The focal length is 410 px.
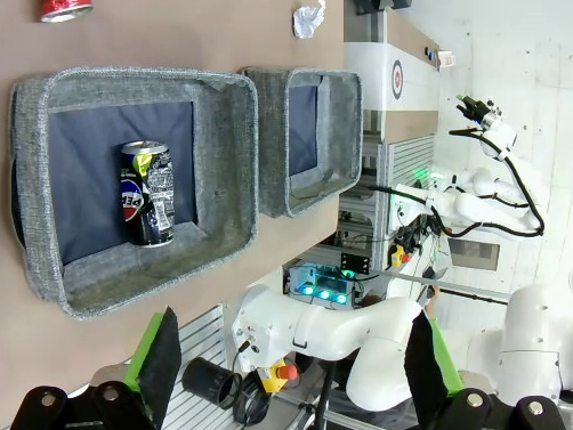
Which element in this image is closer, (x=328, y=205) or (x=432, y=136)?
(x=328, y=205)

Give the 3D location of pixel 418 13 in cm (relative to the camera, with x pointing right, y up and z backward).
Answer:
(104.7, 159.2, -290.1)

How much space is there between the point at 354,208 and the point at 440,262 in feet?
3.644

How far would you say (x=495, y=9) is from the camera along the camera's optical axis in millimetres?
2547

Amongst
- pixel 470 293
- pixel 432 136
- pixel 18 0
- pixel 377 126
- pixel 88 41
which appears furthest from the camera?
pixel 470 293

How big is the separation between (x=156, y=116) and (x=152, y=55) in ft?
0.246

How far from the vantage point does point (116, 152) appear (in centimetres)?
42.7

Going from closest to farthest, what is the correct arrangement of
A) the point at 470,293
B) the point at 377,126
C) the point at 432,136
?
the point at 377,126 < the point at 432,136 < the point at 470,293

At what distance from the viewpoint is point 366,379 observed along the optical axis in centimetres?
71.4

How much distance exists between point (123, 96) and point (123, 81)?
1.8 centimetres

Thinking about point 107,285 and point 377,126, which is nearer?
point 107,285

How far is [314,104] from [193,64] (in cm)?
32.4

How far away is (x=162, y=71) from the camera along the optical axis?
36.7 centimetres

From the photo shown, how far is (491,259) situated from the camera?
252.4 centimetres

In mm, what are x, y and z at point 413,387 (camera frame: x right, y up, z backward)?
(42, -56, -123)

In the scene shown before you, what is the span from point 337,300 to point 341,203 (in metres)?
0.617

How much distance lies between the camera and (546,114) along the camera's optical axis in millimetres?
2575

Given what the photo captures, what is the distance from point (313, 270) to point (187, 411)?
1.565 meters

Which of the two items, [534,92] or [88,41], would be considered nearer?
[88,41]

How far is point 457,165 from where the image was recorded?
269.9 centimetres

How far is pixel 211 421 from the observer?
91.0 centimetres

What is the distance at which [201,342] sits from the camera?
833 mm

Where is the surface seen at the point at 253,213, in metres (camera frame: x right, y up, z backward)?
(-0.042, 0.002, -0.537)
